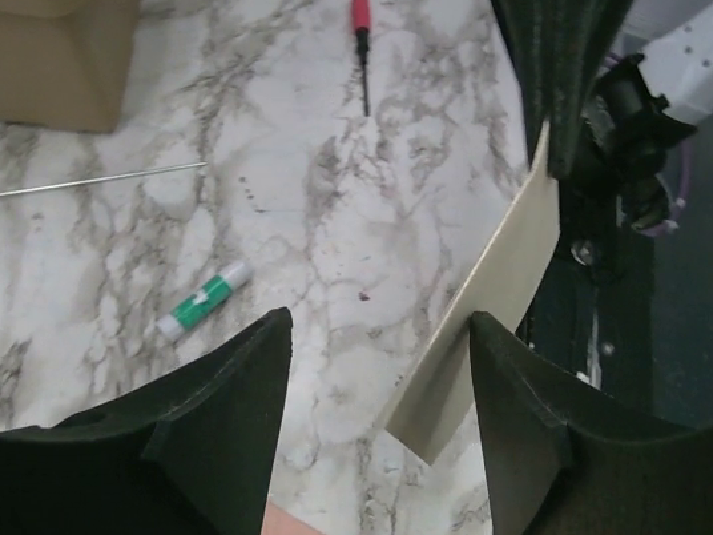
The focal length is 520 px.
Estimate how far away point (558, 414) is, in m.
0.077
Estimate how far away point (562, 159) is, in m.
0.163
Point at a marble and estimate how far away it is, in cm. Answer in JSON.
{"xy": [359, 217], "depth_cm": 48.9}
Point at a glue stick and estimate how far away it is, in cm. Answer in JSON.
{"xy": [217, 290], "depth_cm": 41.4}
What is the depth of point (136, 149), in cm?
46.9
